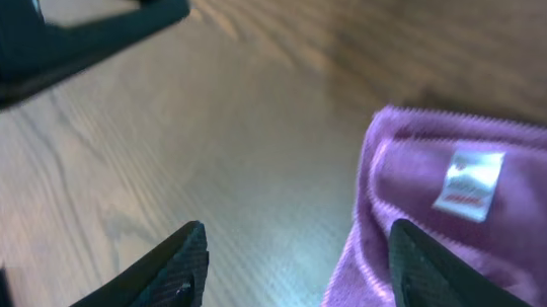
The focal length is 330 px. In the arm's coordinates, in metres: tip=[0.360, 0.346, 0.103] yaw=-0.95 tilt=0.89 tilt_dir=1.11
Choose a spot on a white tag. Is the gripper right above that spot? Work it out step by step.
White tag: at (464, 199)
Spot straight below the gripper: (380, 243)
Offset right in the image ≈ 0.041 m
Offset up in the image ≈ 0.020 m
Image right, in the arm's axes = (cos(yaw), sin(yaw)) = (cos(-0.95), sin(-0.95)) = (0.582, -0.813)
Image up, in the arm's axes = (-sin(yaw), cos(yaw)) = (0.813, 0.582)
Move = offset right × image right + offset up × image up = 0.041 × (0.582, -0.813) + 0.020 × (0.813, 0.582) = (0.040, -0.022) m
Target = tip + move = (0.360, 0.346) + (0.040, -0.022) = (0.400, 0.324) m
Length of the move = √(0.040² + (-0.022)²) = 0.046 m
Lined up (within 0.02 m)? 0.046 ≥ 0.02, so no
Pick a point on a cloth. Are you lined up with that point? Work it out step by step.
Cloth: at (543, 247)
Spot straight below the gripper: (380, 243)
Offset right in the image ≈ 0.069 m
Offset up in the image ≈ -0.001 m
Image right, in the arm's axes = (cos(yaw), sin(yaw)) = (cos(-0.95), sin(-0.95)) = (0.582, -0.813)
Image up, in the arm's axes = (-sin(yaw), cos(yaw)) = (0.813, 0.582)
Move = offset right × image right + offset up × image up = 0.069 × (0.582, -0.813) + (-0.001) × (0.813, 0.582) = (0.039, -0.057) m
Target = tip + move = (0.360, 0.346) + (0.039, -0.057) = (0.399, 0.289) m
Length of the move = √(0.039² + (-0.057)²) = 0.069 m
Lined up (within 0.02 m)? 0.069 ≥ 0.02, so no
